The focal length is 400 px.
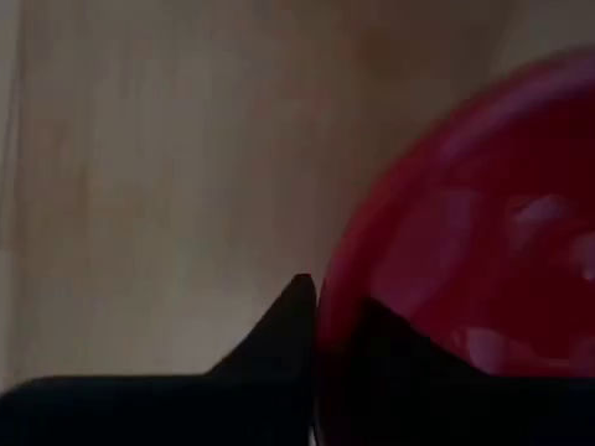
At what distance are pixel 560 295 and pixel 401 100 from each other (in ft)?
0.25

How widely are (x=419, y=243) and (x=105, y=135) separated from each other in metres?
0.10

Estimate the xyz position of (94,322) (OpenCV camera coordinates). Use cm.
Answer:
(-6.5, 3.2, 12.7)

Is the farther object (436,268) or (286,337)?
(436,268)

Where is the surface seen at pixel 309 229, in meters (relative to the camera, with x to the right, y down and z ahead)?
(0.004, 0.002, 0.129)

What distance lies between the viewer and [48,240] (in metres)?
0.12

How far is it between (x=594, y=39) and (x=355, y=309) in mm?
119

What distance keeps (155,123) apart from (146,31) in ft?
0.08

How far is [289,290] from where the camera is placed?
0.308ft

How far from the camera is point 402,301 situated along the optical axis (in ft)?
0.36

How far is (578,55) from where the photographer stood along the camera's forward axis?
0.406 ft

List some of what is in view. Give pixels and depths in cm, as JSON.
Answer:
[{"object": "small pink bowl", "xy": [516, 223], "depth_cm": 11.7}]

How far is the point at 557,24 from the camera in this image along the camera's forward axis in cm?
12.5

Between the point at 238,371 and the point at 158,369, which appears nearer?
the point at 238,371

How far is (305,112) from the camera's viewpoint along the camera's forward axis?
0.12 meters

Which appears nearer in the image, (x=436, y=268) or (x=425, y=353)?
(x=425, y=353)

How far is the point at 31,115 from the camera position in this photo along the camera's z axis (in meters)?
0.11

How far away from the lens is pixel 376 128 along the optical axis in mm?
125
